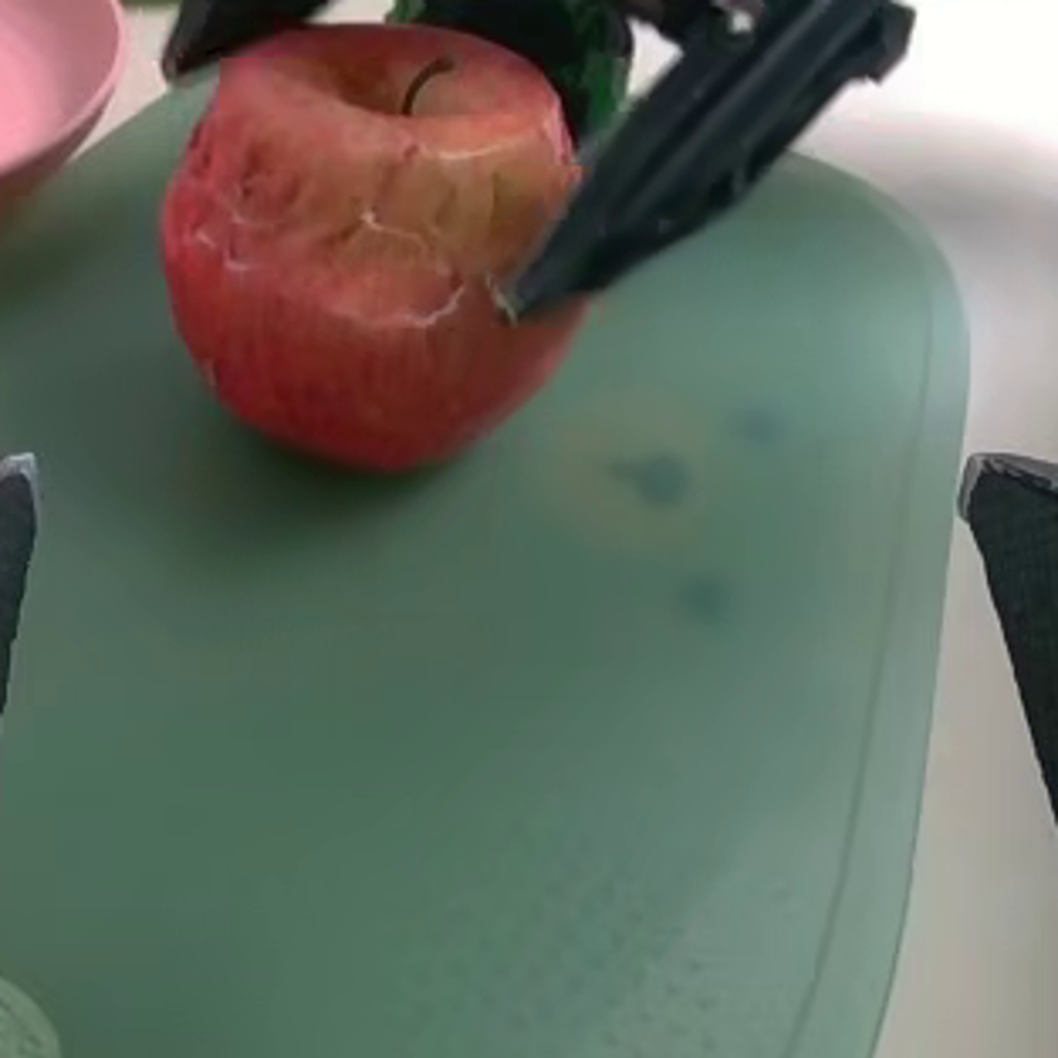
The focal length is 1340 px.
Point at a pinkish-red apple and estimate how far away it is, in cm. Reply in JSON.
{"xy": [366, 248], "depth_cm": 20.5}
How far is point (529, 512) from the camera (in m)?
0.246
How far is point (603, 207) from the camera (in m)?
0.194
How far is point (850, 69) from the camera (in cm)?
20.0
